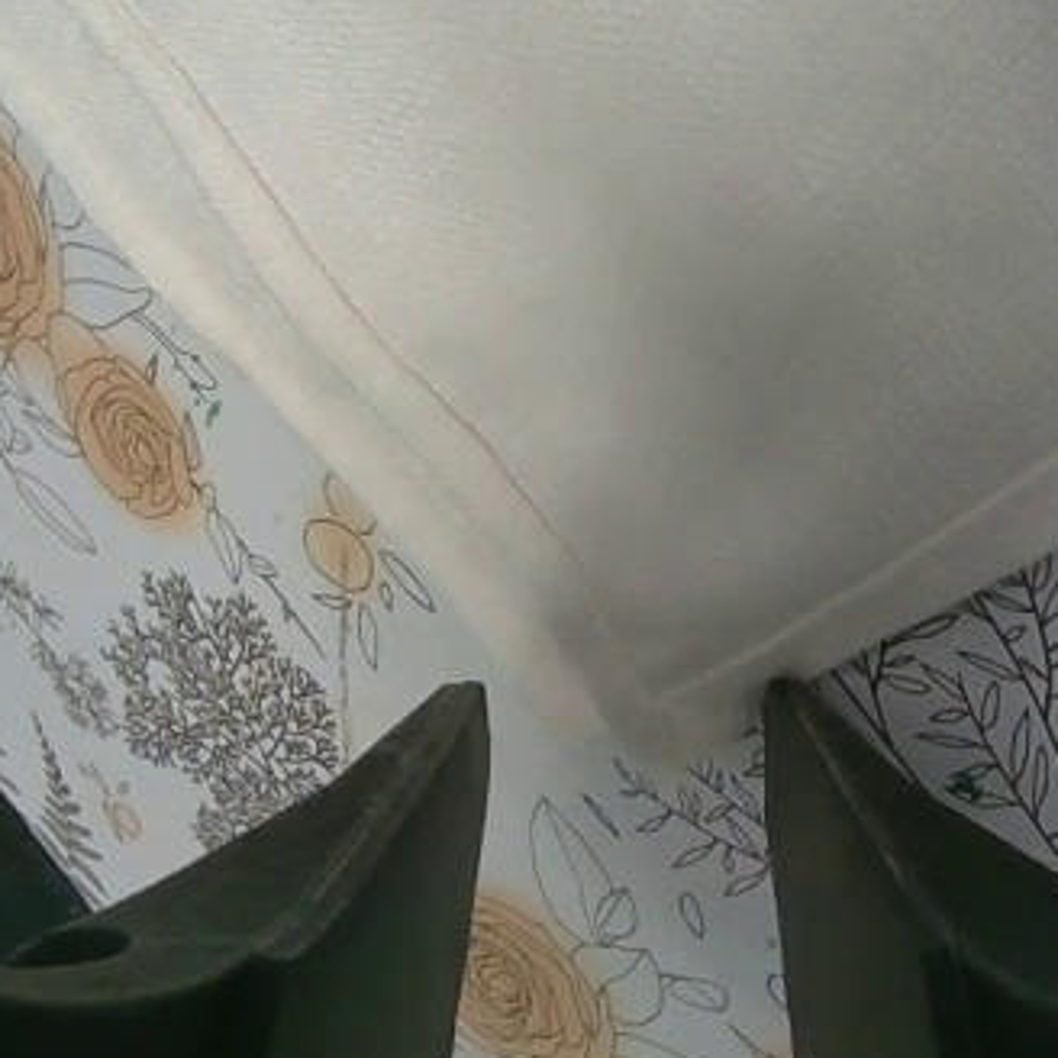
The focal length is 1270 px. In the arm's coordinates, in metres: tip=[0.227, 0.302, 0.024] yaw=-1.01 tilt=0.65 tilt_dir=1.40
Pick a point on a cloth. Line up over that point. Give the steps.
Cloth: pixel (753, 188)
Spot straight below the gripper: (670, 669)
Error right in the image ≈ 0.009 m
Error up in the image ≈ 0.060 m
Image right, in the arm's axes = (cos(yaw), sin(yaw)) = (cos(-1.01), sin(-1.01)) = (0.532, -0.847)
Image up, in the arm's axes = (-sin(yaw), cos(yaw)) = (0.847, 0.532)
Move = error right × image right + error up × image up = 0.009 × (0.532, -0.847) + 0.060 × (0.847, 0.532) = (0.056, 0.024) m
Goal = tip + move = (0.227, 0.302) + (0.056, 0.024) = (0.283, 0.326) m
Distance to move = √(0.056² + 0.024²) = 0.061 m
Lined up to begin with (within 0.02 m)? 0.061 ≥ 0.02, so no
